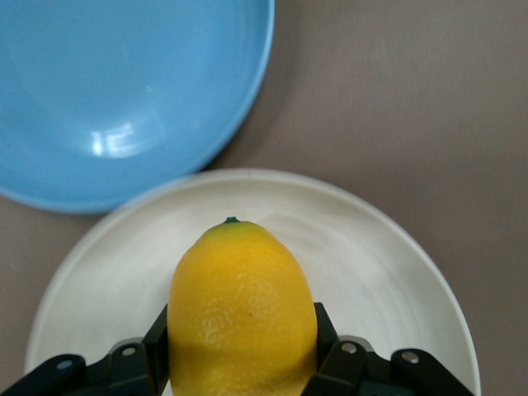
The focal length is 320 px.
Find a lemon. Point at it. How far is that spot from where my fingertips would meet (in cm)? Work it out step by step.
Where the fingertips would meet: at (245, 315), depth ≈ 16.4 cm
Lemon: at (242, 322), depth ≈ 11.4 cm
Forward = object depth - fingertip depth = 11.4 - 16.4 = -5.0 cm
Right of the fingertips ≈ 0.3 cm
Down from the fingertips ≈ -1.6 cm
Distance = sqrt(forward^2 + right^2 + down^2) = sqrt((-5.0)^2 + 0.3^2 + (-1.6)^2) = 5.3 cm
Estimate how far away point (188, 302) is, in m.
0.122
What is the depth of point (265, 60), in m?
0.158
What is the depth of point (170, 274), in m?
0.173
